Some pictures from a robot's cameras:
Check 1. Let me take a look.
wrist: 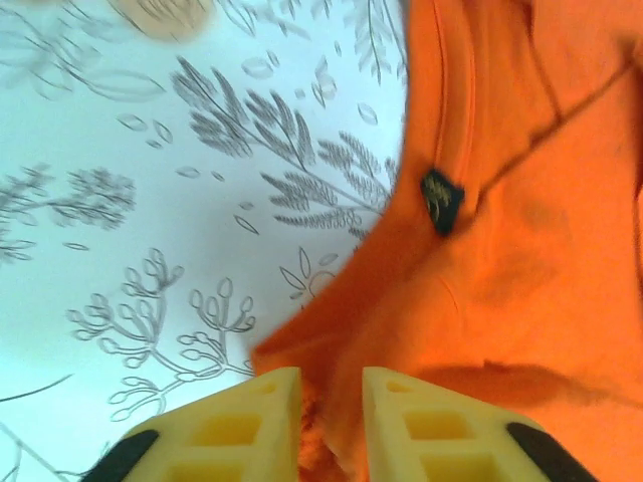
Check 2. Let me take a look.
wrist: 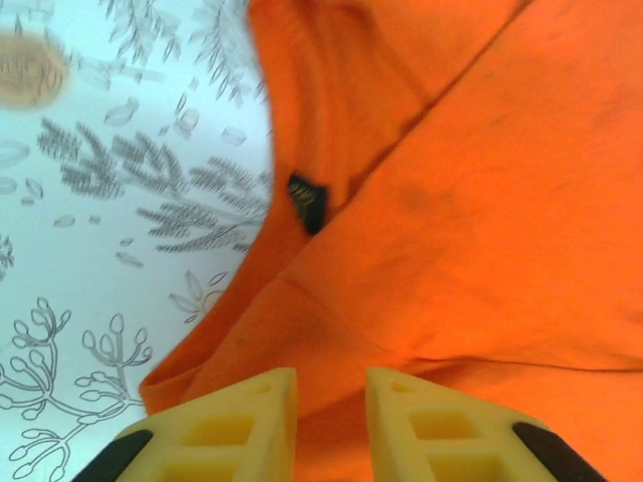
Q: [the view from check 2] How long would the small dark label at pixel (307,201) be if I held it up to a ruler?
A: around 0.7 in
